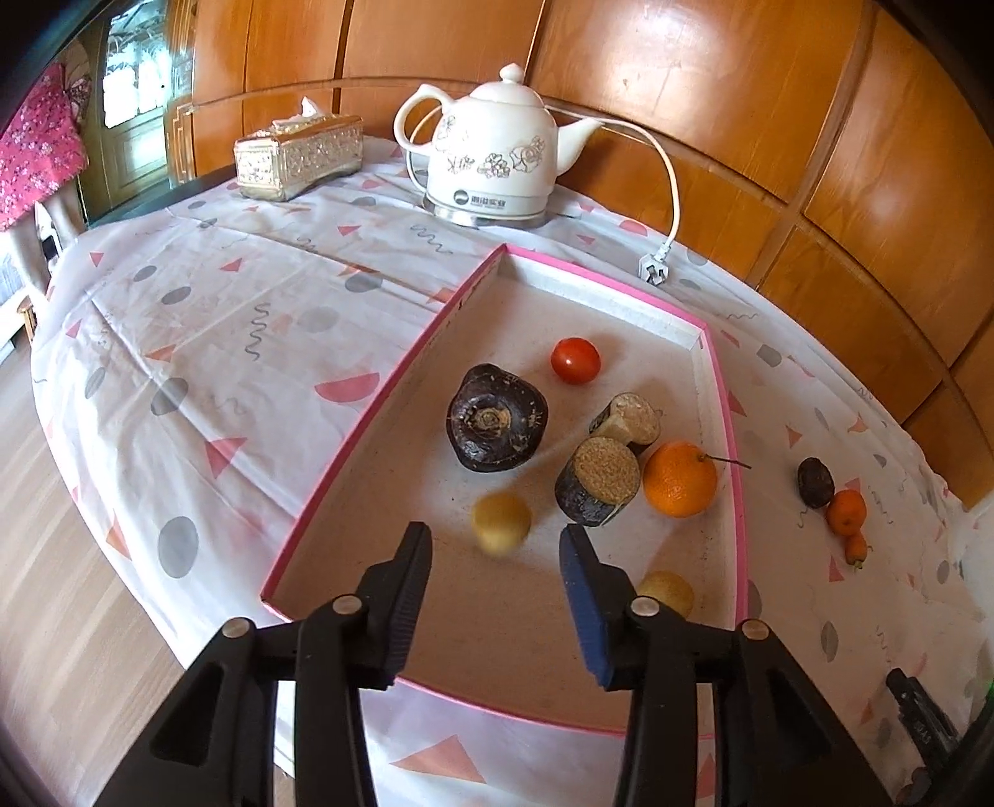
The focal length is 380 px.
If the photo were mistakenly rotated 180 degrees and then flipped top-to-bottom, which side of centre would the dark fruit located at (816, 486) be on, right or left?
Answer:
left
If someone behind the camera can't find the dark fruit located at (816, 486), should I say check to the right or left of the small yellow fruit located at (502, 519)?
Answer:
right
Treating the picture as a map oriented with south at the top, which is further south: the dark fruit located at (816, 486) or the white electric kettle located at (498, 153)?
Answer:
the white electric kettle
